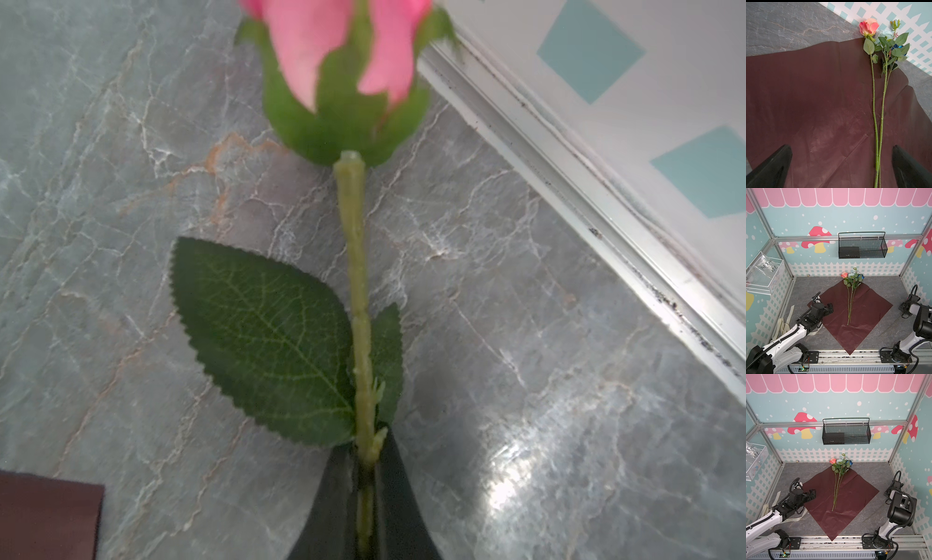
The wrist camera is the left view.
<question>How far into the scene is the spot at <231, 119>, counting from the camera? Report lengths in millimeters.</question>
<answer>108</answer>
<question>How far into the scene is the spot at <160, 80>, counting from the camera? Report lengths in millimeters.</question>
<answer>111</answer>
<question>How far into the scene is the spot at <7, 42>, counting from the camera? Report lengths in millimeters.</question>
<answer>115</answer>
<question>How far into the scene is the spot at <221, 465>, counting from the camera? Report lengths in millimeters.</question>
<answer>104</answer>
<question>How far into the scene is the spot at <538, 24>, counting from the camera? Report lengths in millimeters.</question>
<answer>113</answer>
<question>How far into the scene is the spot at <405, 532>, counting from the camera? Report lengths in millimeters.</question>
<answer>60</answer>
